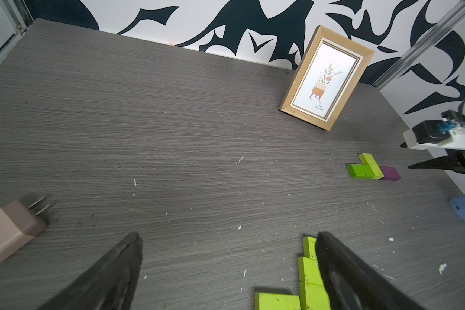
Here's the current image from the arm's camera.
remaining stroke from the gripper tips to the beige plug charger @ (19,229):
7.2cm
the beige plug charger @ (19,229) sideways correction:
22.2cm to the left
